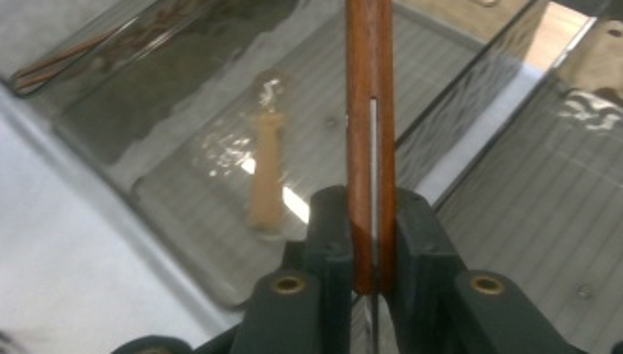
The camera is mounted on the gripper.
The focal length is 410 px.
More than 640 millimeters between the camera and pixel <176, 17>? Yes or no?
No.
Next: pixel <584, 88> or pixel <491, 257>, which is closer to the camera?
Pixel <491, 257>.
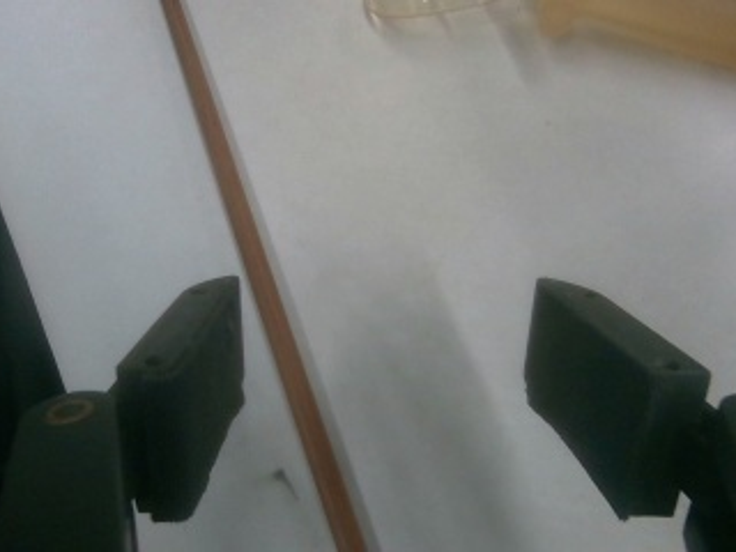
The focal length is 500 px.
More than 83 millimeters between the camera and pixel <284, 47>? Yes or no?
Yes.
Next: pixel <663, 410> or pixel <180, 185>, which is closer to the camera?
Pixel <663, 410>.
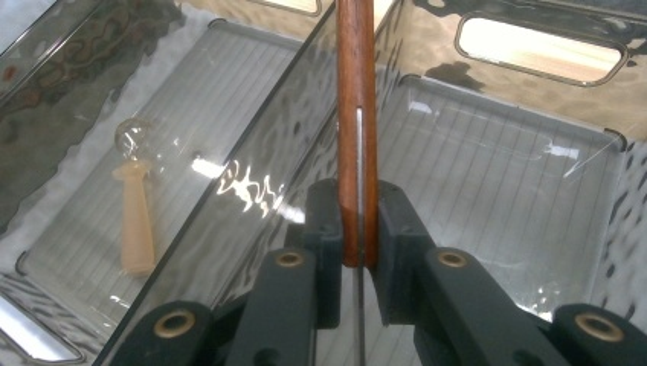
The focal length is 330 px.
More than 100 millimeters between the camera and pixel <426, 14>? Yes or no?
Yes.
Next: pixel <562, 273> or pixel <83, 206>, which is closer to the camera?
Pixel <562, 273>.
